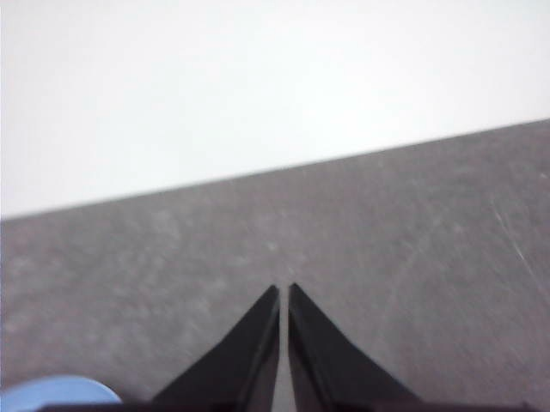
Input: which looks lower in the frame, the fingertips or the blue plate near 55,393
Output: the blue plate near 55,393
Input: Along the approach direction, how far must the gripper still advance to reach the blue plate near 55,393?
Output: 5.9 inches
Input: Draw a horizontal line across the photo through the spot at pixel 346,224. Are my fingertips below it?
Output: yes
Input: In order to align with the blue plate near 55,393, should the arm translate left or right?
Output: left
